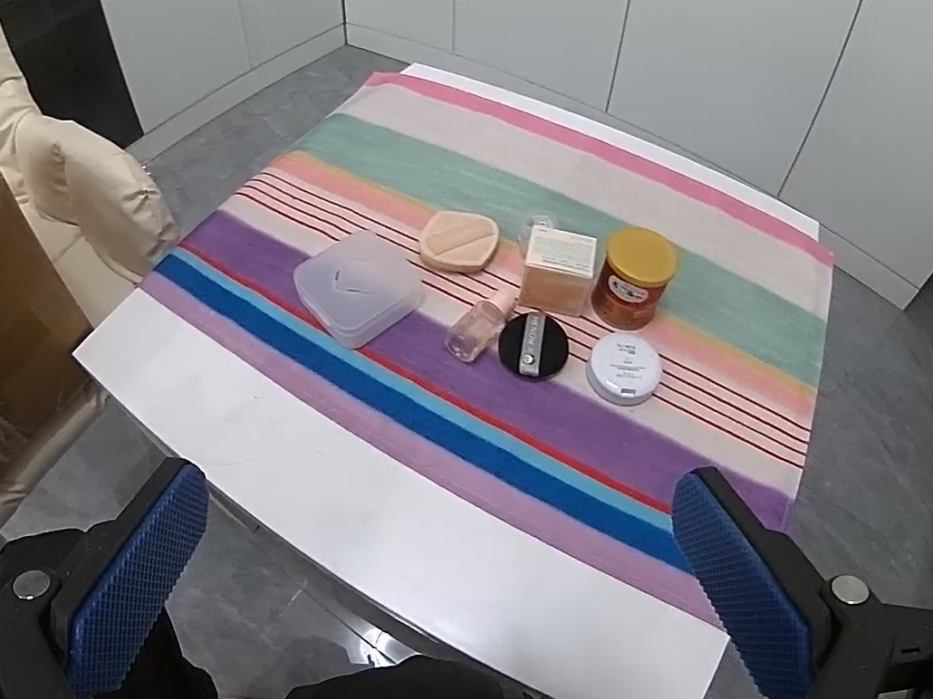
Which word should not go in the gap of 'in real life, the striped cloth seen at <572, 469> is ___ than the yellow lid', bigger or smaller? Format: JSON
Answer:
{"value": "smaller"}
With a single light equally far from each, which of the striped cloth seen at <572, 469> or the yellow lid would shade a tinier patch of the surface behind it? Format: JSON
Answer:
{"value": "the yellow lid"}
Looking at a transparency of this image from the side where it reads correctly, is the yellow lid to the right or left? Format: JSON
Answer:
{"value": "right"}
